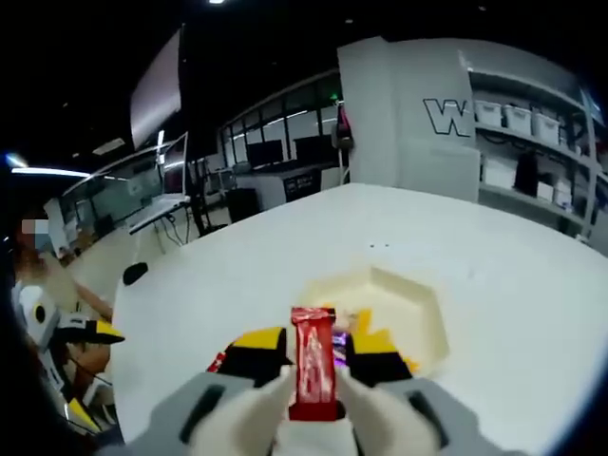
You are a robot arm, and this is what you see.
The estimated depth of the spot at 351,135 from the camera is 2280 mm.
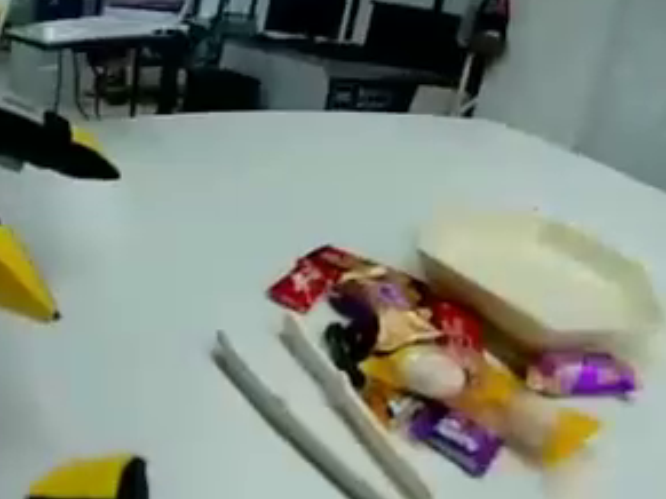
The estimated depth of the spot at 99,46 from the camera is 648 mm.
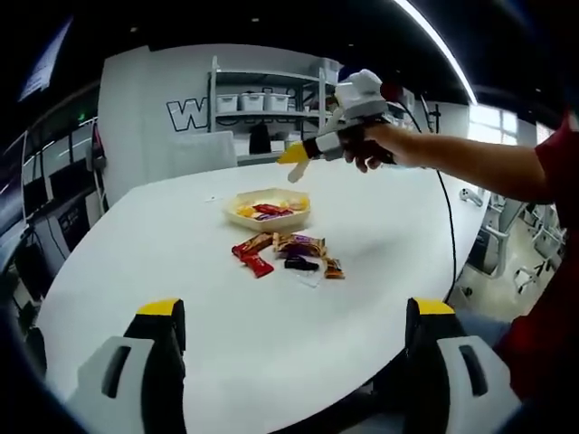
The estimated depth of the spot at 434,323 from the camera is 63 mm.
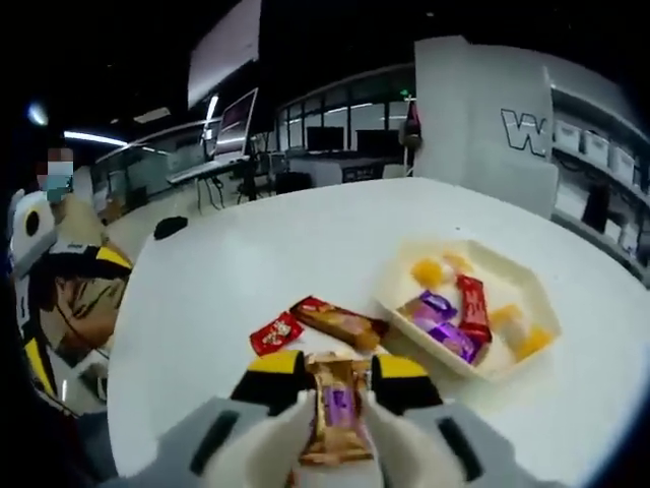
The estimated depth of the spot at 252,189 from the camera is 790 mm.
